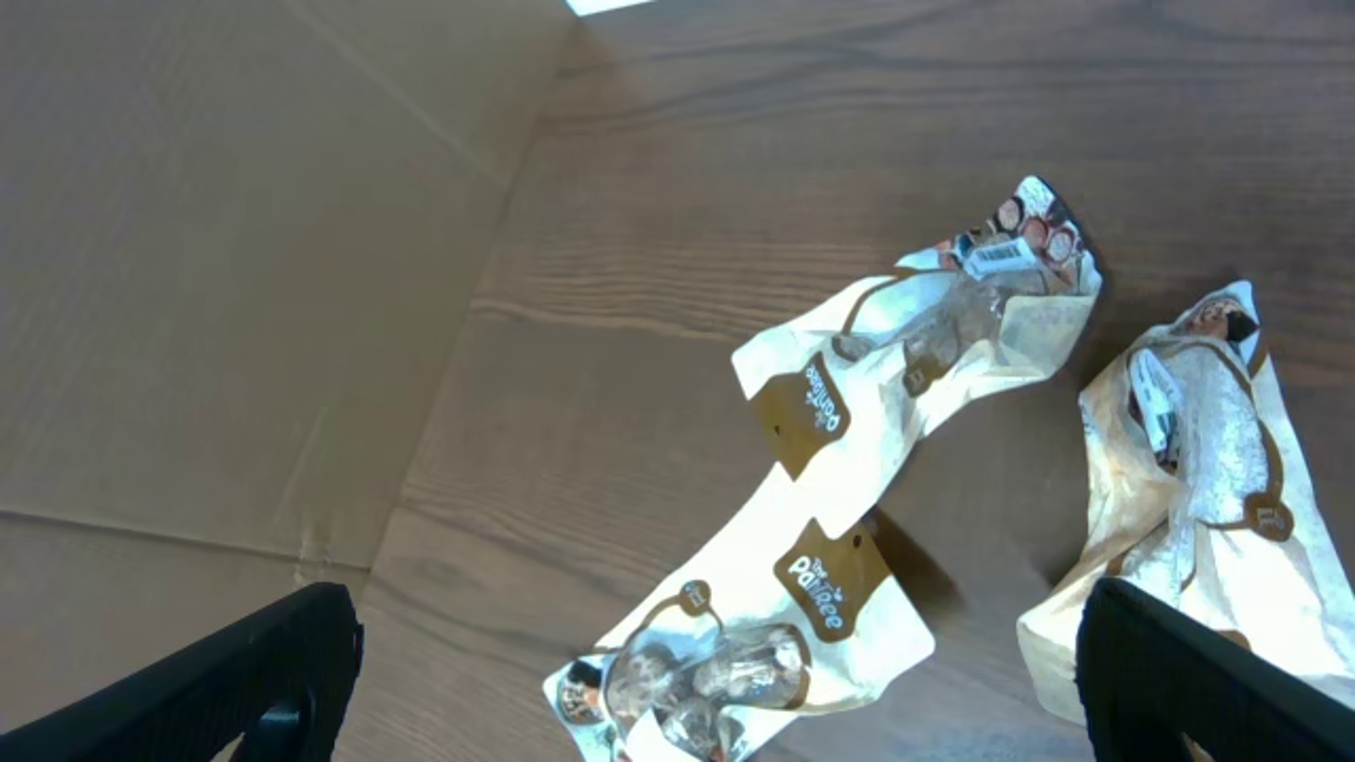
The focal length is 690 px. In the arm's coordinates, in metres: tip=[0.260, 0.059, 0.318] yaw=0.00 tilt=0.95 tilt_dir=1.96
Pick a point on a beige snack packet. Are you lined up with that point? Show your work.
Beige snack packet: pixel (953, 329)
Where the gripper would land if it went straight down: (963, 658)
Offset right in the picture ~ 0.022 m
Offset up in the picture ~ 0.177 m
Picture right, in the arm's axes = (cos(yaw), sin(yaw)) = (cos(0.00), sin(0.00)) = (1.000, 0.000)
Picture up, in the arm's axes = (-sin(yaw), cos(yaw)) = (0.000, 1.000)
Move = offset right * picture right + offset up * picture up = 0.022 * (1.000, 0.000) + 0.177 * (0.000, 1.000) = (0.022, 0.177) m
New position = tip + move = (0.260, 0.059) + (0.022, 0.177) = (0.282, 0.236) m
Distance to move = sqrt(0.022**2 + 0.177**2) = 0.178 m
Lined up (within 0.02 m)? 0.178 >= 0.02, so no
